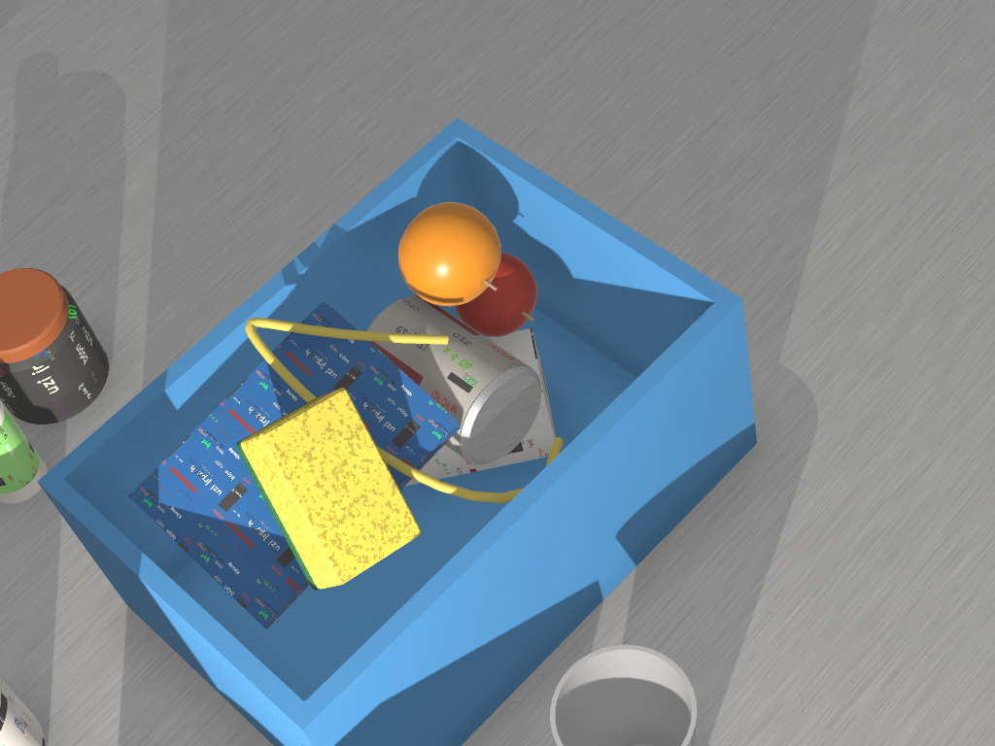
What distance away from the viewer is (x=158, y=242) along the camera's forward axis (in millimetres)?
1478

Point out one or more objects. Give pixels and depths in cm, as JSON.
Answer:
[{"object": "can", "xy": [463, 378], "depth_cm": 116.7}]

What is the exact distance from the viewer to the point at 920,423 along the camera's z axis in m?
1.26

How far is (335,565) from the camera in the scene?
42.44 inches

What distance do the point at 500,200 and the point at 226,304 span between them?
0.27 meters

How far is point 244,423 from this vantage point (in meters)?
1.15

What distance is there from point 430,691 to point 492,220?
0.37 m

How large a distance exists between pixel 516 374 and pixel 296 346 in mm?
143

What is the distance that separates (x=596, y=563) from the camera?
46.70 inches

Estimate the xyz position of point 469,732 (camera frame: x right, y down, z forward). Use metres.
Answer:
(-0.018, 0.235, 1.182)

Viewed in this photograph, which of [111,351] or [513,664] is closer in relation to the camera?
[513,664]

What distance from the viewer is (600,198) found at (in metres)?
1.43

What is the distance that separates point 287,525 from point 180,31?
675mm

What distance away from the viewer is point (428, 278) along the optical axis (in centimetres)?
119.3

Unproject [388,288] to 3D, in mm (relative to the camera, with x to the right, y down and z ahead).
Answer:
(-78, -61, 1293)

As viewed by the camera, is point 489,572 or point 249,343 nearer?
point 489,572

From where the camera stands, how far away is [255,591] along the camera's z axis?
3.693 feet

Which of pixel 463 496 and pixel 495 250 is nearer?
pixel 463 496
